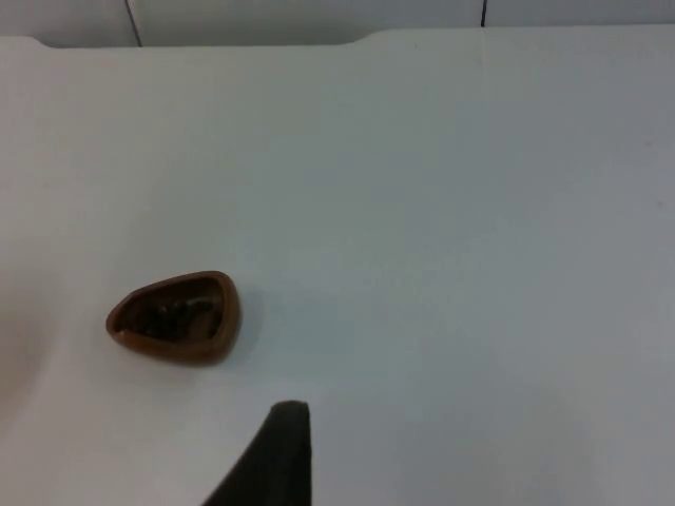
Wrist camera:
**Question:** Using depth, how far is the spot at pixel (325, 51) from the cup at pixel (174, 315)?
**Answer:** 0.375 m

**Question:** Find the real distance, not the image one, between the spot at pixel (663, 300) and the spot at pixel (242, 322).
**Answer:** 0.307 m

**Question:** please estimate depth for the spot at pixel (211, 20)
**Answer:** 0.733 m

**Question:** Find the distance between the cup at pixel (174, 315) and the camera.
**Answer:** 0.477 m

**Question:** Is the spot at pixel (284, 376) nearer than 0.29 m to the camera or not? (Y/N)
**Answer:** N

**Question:** Give me the difference in range between the spot at pixel (325, 51) and the spot at pixel (663, 300), the first being farther.
**Answer:** 0.241 m

**Question:** Less than 0.2 m from the camera: is that where the spot at pixel (242, 322) is? (Y/N)
**Answer:** N

**Question:** Give me the depth of the spot at pixel (546, 206).
**Answer:** 0.535 m

